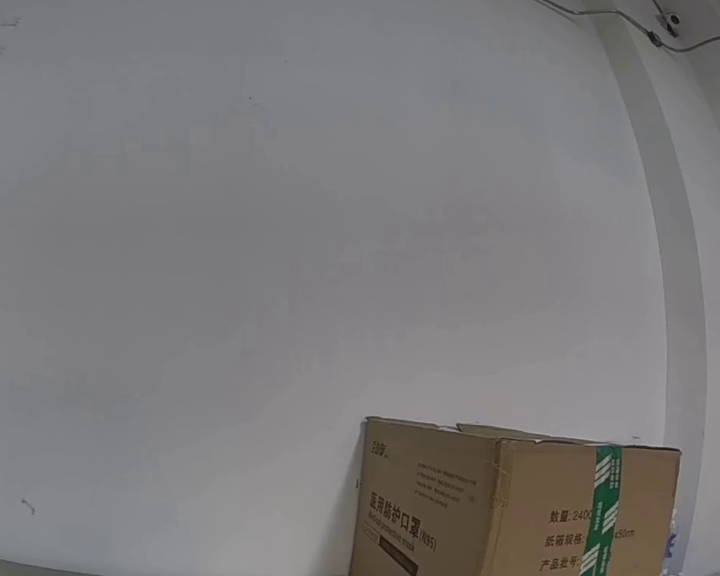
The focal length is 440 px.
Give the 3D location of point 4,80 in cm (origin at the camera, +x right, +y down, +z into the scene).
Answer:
(-111.1, -81.8, 107.9)

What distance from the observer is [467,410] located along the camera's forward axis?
1298mm

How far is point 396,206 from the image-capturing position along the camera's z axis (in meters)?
1.371

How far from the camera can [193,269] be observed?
3.693 feet

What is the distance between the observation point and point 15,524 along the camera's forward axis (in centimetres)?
78.3

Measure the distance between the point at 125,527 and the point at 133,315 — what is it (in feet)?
1.890

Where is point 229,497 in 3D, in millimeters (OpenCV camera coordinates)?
(-329, 544, 1009)

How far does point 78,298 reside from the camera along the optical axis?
1.004m

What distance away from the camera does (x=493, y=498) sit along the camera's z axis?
598 millimetres

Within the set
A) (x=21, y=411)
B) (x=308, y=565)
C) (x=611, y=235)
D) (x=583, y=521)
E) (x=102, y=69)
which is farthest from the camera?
(x=611, y=235)

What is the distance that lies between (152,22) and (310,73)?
586 millimetres

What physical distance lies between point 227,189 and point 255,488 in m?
0.840

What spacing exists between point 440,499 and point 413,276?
725 millimetres

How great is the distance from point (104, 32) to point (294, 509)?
1692 mm

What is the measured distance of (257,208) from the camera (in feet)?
4.026

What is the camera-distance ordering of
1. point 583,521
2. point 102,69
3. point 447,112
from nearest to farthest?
point 583,521
point 102,69
point 447,112

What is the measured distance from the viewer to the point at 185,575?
2.994 ft

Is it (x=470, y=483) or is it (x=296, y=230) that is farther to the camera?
(x=296, y=230)

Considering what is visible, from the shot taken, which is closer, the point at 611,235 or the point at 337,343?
the point at 337,343

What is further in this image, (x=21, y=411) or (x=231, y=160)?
(x=231, y=160)

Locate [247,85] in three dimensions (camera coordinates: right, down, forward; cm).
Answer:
(-31.8, -67.1, 132.6)

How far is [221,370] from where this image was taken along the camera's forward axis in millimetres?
1085

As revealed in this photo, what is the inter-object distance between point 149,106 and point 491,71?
131.9 cm
